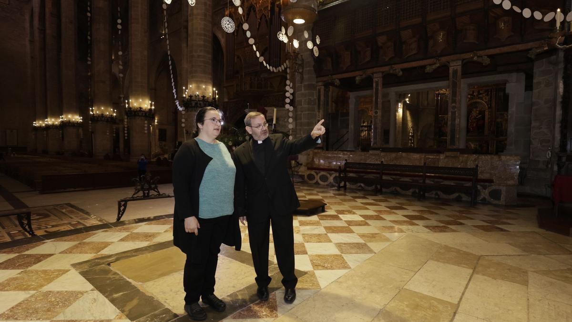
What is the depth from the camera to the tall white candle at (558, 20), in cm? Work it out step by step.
Opposite edges: (559, 8), (557, 30)
Real size parallel to the image plane ≈ 34.4 cm
Size in pixels = sqrt((559 - 557)^2 + (30 - 8)^2) = 22 px
Focal length ≈ 270 px
Depth = focal length * real size / size in pixels = 270 * 34.4 / 22 = 422.2 cm
